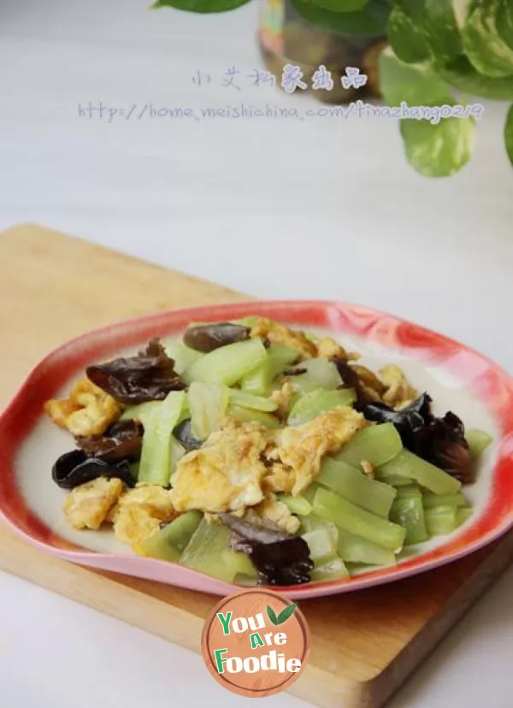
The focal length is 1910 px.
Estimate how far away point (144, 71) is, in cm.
129.8
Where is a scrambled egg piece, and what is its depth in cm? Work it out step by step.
Position in the image: (309, 448)
Opposite edges: (267, 486), (353, 409)
Apparent span = √((353 − 267)² + (486 − 409)²) = 115 px
Real span ≈ 5.2 cm
Distance = focal length × real span ÷ apparent span = 1910 × 5.2 ÷ 115 = 86.4 cm
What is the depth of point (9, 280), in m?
1.118
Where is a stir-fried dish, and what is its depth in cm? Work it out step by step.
Position in the image: (261, 457)
Opposite edges: (52, 419), (473, 477)
Apparent span = √((473 − 52)² + (477 − 419)²) = 425 px
Real span ≈ 19.5 cm
Distance = focal length × real span ÷ apparent span = 1910 × 19.5 ÷ 425 = 87.6 cm
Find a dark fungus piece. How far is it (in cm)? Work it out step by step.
Position in the image: (428, 435)
Opposite edges: (371, 403), (474, 469)
Apparent span = √((474 − 371)² + (469 − 403)²) = 122 px
Real span ≈ 5.7 cm
Distance = focal length × real span ÷ apparent span = 1910 × 5.7 ÷ 122 = 89.2 cm
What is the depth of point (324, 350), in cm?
95.8
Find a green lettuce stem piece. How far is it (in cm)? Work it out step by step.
Position in the image: (160, 440)
Opposite edges: (150, 483), (172, 391)
Apparent span = √((172 − 150)² + (483 − 391)²) = 95 px
Real span ≈ 4.4 cm
Distance = focal length × real span ÷ apparent span = 1910 × 4.4 ÷ 95 = 88.5 cm
